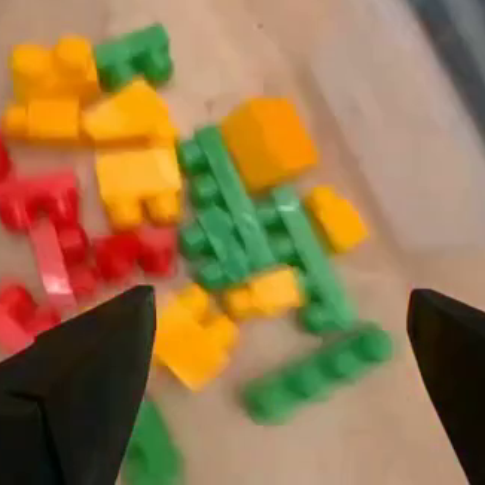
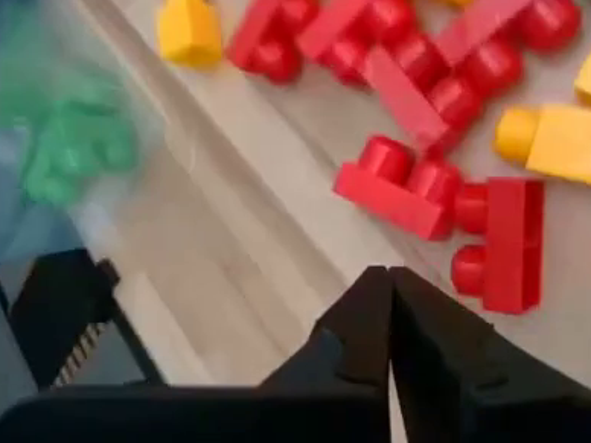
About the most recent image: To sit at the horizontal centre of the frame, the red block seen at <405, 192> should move left.
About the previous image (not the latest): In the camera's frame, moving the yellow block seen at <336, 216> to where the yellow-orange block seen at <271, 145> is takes 56 millimetres left, 56 millimetres up and 22 millimetres back.
